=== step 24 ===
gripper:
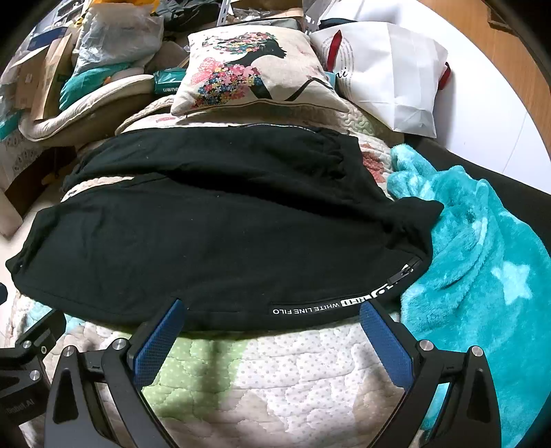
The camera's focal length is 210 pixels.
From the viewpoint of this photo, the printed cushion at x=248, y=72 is 33.5 cm away.
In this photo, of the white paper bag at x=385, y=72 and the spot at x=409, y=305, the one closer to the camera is the spot at x=409, y=305.
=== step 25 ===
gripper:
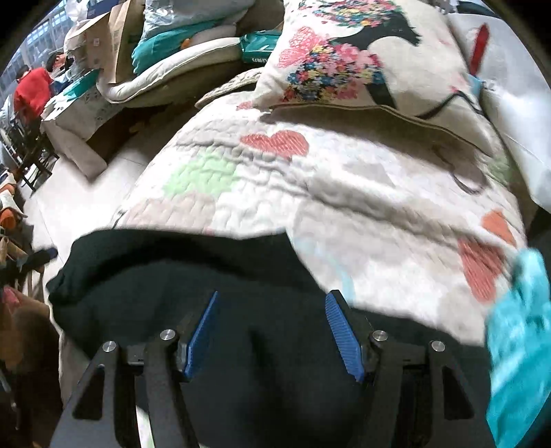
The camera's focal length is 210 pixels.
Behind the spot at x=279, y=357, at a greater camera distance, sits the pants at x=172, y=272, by 3.5 cm.
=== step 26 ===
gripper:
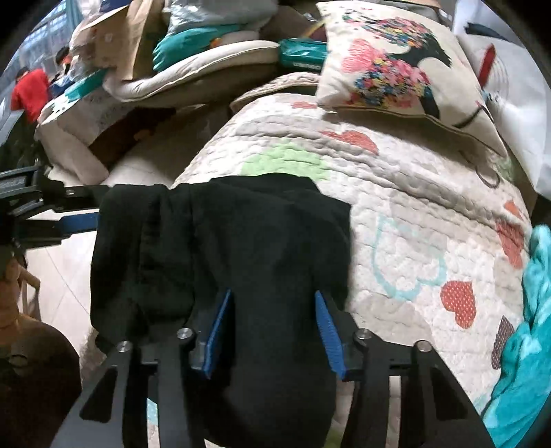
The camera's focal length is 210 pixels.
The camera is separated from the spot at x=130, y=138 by 84.2 cm.
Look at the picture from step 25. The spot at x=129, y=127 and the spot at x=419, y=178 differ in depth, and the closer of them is the spot at x=419, y=178.
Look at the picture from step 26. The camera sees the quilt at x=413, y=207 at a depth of 21.4 cm.
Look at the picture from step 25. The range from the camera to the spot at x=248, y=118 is 29.7 cm.
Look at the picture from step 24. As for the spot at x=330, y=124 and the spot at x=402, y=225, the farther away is the spot at x=330, y=124.
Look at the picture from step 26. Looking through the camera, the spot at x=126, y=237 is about 13.6 cm away.
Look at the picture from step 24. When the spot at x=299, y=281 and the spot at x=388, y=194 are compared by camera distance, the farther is the spot at x=388, y=194.
